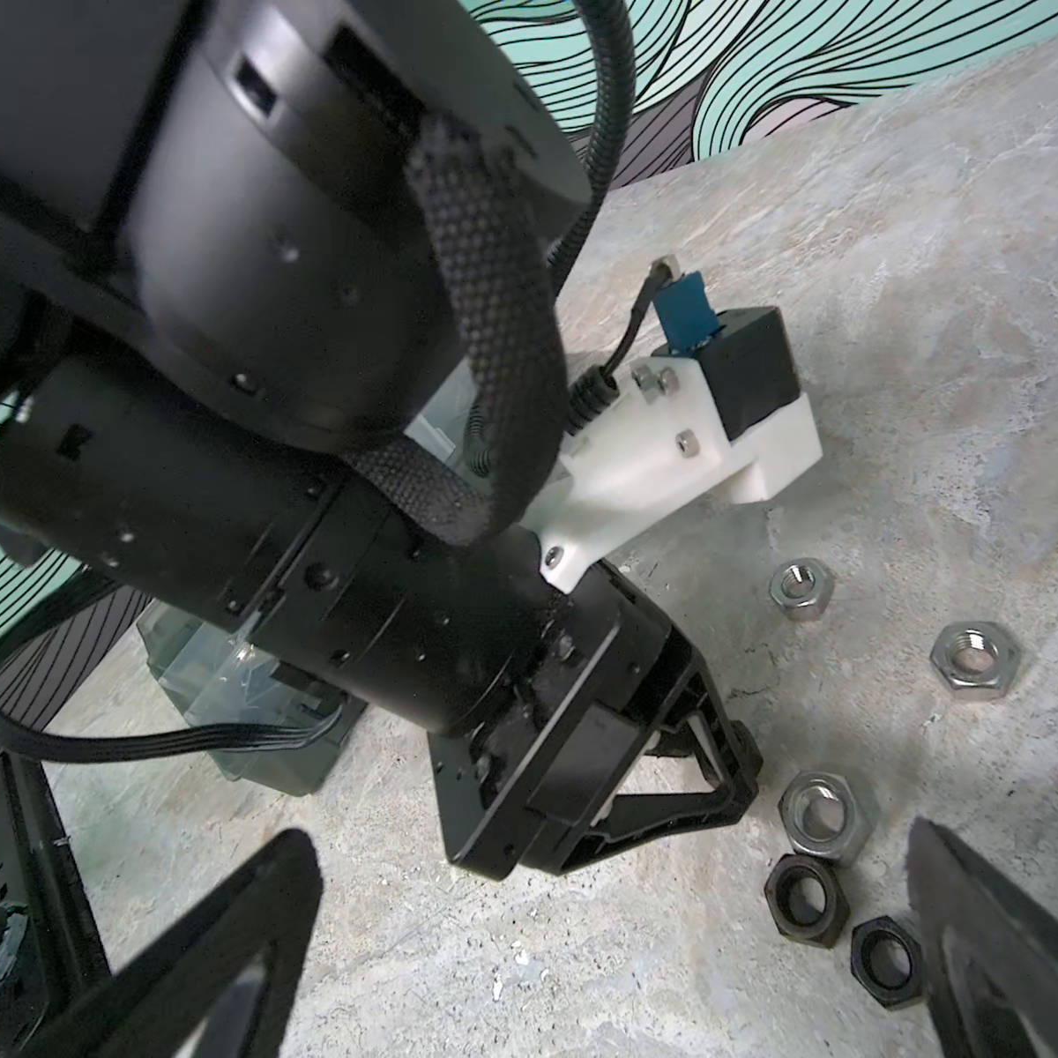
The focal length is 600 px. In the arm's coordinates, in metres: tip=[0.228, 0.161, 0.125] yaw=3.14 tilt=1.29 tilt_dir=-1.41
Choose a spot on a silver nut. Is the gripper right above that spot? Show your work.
Silver nut: pixel (973, 655)
Where the gripper would land: (805, 986)
Offset right in the image ≈ 0.077 m
Offset up in the image ≈ 0.077 m
Image right, in the arm's axes = (cos(yaw), sin(yaw)) = (cos(3.14), sin(3.14)) = (-1.000, 0.002)
Image up, in the arm's axes = (-sin(yaw), cos(yaw)) = (-0.002, -1.000)
Move = offset right × image right + offset up × image up = 0.077 × (-1.000, 0.002) + 0.077 × (-0.002, -1.000) = (-0.077, -0.077) m
Goal = tip + move = (0.228, 0.161) + (-0.077, -0.077) = (0.151, 0.084) m
Distance to move = √((-0.077)² + (-0.077)²) = 0.109 m
Lined up (within 0.02 m)? 0.109 ≥ 0.02, so no
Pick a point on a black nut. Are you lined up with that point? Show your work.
Black nut: pixel (808, 923)
Where the gripper would land: (805, 986)
Offset right in the image ≈ 0.005 m
Offset up in the image ≈ 0.013 m
Image right, in the arm's axes = (cos(yaw), sin(yaw)) = (cos(3.14), sin(3.14)) = (-1.000, 0.002)
Image up, in the arm's axes = (-sin(yaw), cos(yaw)) = (-0.002, -1.000)
Move = offset right × image right + offset up × image up = 0.005 × (-1.000, 0.002) + 0.013 × (-0.002, -1.000) = (-0.005, -0.013) m
Goal = tip + move = (0.228, 0.161) + (-0.005, -0.013) = (0.223, 0.148) m
Distance to move = √((-0.005)² + (-0.013)²) = 0.014 m
Lined up (within 0.02 m)? 0.014 < 0.02, so yes
